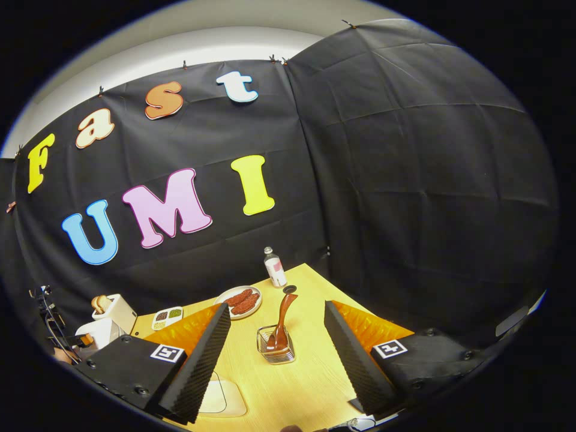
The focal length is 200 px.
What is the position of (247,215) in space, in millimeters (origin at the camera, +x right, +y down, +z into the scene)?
(-185, -5, 869)

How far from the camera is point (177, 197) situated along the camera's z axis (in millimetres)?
717

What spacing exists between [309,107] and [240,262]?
99.5cm

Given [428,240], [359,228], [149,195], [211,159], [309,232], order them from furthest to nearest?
[309,232]
[359,228]
[211,159]
[149,195]
[428,240]

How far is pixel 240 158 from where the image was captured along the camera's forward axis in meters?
0.847

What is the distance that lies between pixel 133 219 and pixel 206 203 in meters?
0.350

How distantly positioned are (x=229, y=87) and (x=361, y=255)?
124.2 centimetres

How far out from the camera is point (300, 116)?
973 millimetres

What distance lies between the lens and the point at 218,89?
762 millimetres

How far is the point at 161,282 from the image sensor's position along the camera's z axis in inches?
27.35

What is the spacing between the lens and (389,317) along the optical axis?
2.566 feet

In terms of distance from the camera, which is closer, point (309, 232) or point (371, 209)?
point (371, 209)

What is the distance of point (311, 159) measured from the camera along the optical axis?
3.361 ft

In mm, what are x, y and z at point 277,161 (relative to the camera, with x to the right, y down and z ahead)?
(-50, -311, 936)

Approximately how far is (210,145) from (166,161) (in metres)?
0.218

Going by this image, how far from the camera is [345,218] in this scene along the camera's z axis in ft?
3.086

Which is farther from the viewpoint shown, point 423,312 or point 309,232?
point 309,232

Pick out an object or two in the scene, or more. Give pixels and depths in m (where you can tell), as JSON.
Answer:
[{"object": "wooden spoon", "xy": [282, 318], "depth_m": 0.404}, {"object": "white shallow dish", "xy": [225, 396]}, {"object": "wire chopstick holder", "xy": [278, 355]}]
